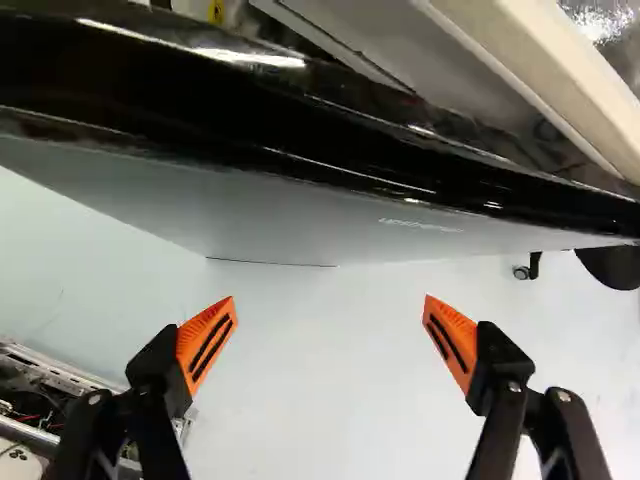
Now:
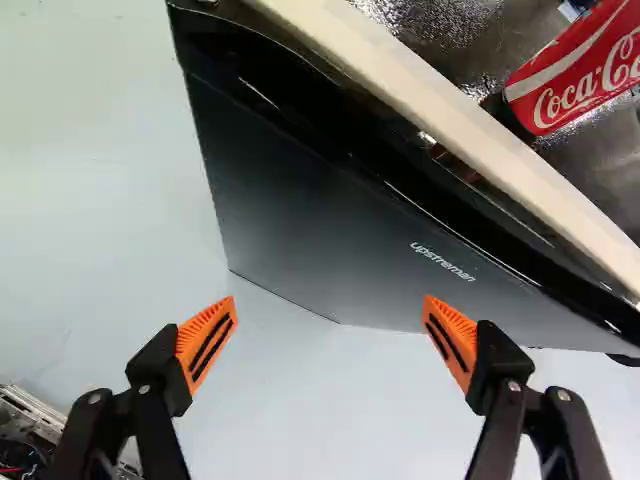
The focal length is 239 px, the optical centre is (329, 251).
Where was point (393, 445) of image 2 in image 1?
[390, 371]
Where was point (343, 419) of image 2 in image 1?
[343, 351]
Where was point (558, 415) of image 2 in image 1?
on the gripper
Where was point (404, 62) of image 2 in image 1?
out of view
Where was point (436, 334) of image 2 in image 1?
on the gripper
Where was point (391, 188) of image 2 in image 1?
moved
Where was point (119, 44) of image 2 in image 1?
out of view
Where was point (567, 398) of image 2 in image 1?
on the gripper
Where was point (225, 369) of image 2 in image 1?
hidden
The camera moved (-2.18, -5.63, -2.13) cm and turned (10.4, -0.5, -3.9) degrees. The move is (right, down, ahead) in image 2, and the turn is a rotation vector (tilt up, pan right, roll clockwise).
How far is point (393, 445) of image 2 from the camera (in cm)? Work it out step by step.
Same point in image 1: (390, 371)
Lens distortion: small
Corrected for the turn = (390, 371) rotated by (-10.4, 0.5, 3.9) degrees = (389, 437)
Disparity in y = 437 - 445 = -8 px, too small to triangulate
Depth by eye ≈ 90.1 cm
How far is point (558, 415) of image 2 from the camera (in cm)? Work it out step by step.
Same point in image 1: it moves with the camera, so can't triangulate
Depth by eye ≈ 9.3 cm
